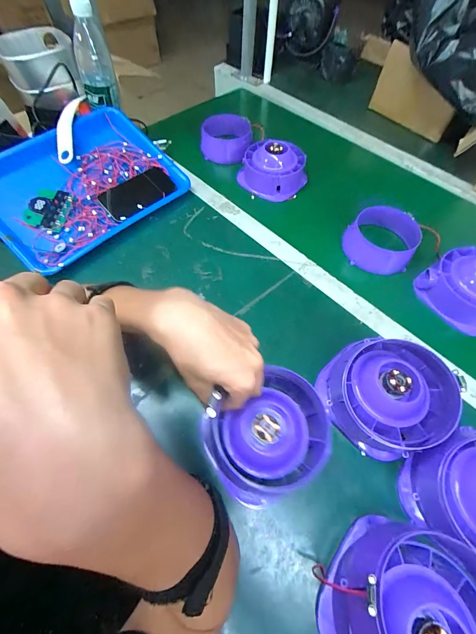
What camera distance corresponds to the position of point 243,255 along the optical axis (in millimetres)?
500

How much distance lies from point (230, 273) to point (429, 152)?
0.658m

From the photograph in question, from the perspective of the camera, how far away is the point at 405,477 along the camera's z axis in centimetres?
32.8

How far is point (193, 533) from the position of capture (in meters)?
0.155

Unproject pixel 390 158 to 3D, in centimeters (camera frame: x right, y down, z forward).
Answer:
(37.6, -39.3, 67.7)

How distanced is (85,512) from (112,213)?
1.718ft

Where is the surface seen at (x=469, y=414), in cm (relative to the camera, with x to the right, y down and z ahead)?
(32.1, 13.5, 38.0)

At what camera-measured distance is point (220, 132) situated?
2.100 ft

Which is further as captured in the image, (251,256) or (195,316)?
(251,256)

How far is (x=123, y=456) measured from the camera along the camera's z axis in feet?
0.331

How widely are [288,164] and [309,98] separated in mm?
472

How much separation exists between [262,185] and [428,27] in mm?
424

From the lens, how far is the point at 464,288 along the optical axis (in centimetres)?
43.6

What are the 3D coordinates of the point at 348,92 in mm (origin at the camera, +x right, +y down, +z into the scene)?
(332, -674, 823)

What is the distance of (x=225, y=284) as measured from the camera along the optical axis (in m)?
0.468

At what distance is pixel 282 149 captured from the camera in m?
0.563

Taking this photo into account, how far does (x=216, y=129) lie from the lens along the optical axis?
631 millimetres

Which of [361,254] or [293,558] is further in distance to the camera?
[361,254]

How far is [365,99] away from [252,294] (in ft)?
2.611

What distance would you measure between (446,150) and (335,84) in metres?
0.390

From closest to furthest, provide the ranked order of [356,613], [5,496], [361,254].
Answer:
[5,496] < [356,613] < [361,254]

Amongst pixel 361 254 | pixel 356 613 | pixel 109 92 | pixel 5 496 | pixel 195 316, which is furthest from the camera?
pixel 109 92

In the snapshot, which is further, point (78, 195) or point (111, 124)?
point (111, 124)
